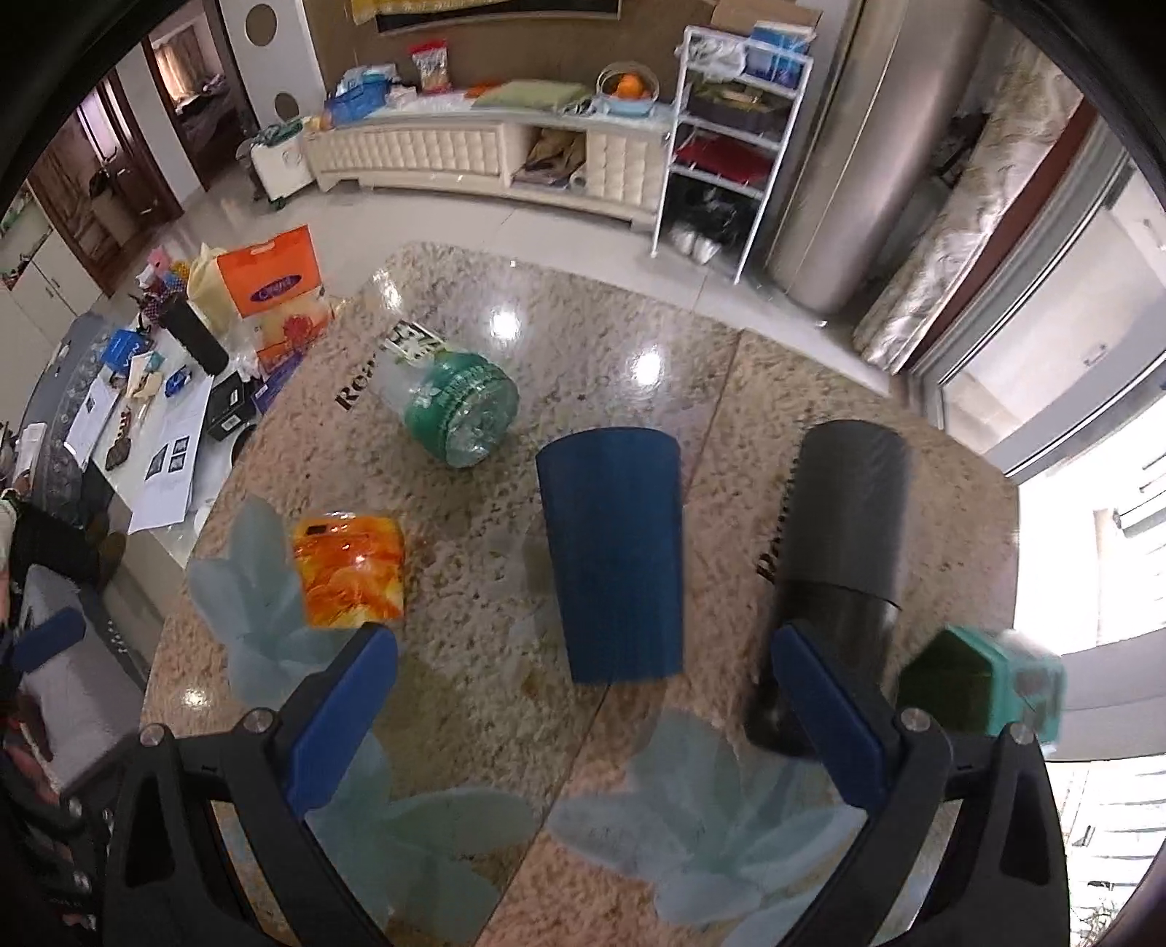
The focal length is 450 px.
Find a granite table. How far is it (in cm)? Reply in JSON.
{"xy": [474, 714], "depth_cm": 23.7}
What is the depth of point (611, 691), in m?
0.244
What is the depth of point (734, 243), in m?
1.380
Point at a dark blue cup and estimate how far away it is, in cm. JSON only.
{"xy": [611, 554], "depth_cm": 20.6}
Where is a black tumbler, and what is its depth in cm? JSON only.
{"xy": [839, 562], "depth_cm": 20.0}
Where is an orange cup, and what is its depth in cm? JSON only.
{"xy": [350, 569], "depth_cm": 20.5}
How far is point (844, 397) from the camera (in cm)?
31.9
